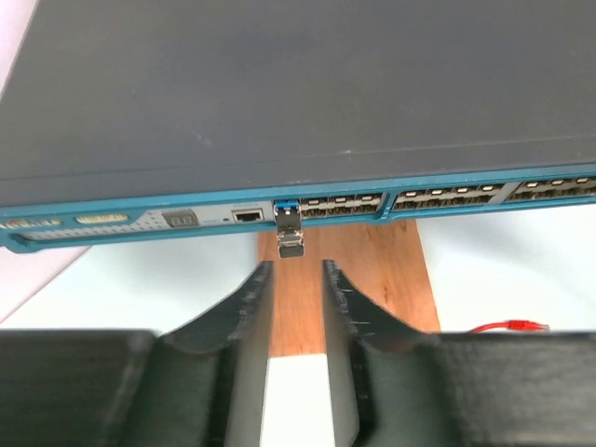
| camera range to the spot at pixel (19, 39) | 315 millimeters |
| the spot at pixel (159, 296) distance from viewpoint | 471 millimeters |
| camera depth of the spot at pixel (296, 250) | 200 millimeters |
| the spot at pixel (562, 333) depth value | 35 millimeters |
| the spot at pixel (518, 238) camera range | 497 millimeters |
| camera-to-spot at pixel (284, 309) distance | 451 millimeters |
